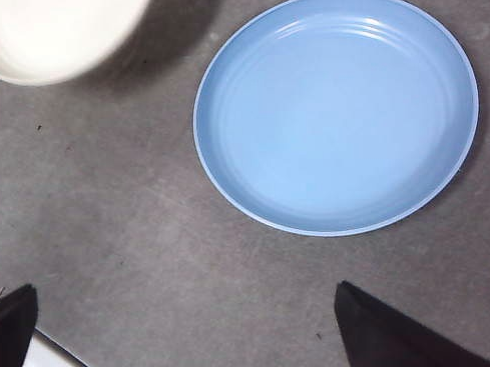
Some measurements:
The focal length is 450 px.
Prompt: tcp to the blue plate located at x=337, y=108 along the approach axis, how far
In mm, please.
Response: 249

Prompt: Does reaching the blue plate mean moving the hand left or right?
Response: right

